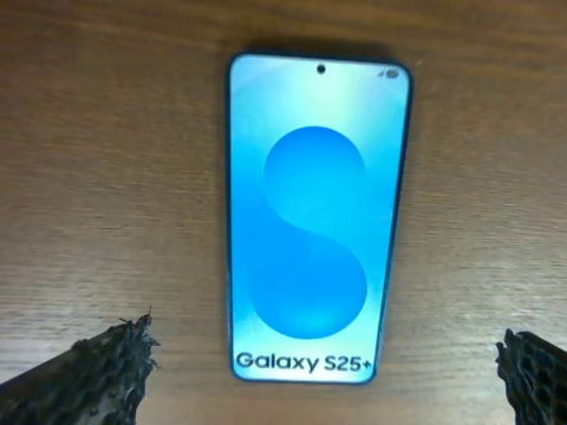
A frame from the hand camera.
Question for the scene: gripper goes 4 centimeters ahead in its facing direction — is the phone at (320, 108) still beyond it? Yes
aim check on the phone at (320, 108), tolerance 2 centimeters No
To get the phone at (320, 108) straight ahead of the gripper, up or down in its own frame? Up
